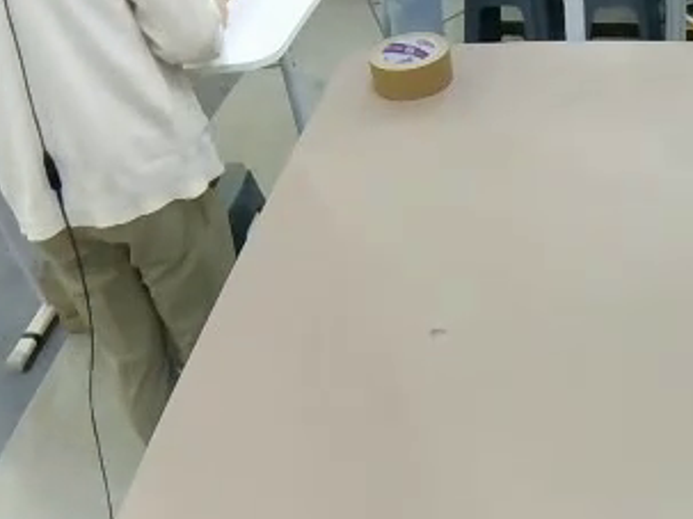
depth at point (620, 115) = 978 mm
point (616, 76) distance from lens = 1049 mm
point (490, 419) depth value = 678 mm
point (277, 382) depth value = 759 mm
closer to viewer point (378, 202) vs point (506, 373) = point (506, 373)
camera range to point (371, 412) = 711 mm
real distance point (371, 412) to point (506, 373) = 123 mm
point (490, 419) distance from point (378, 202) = 338 mm
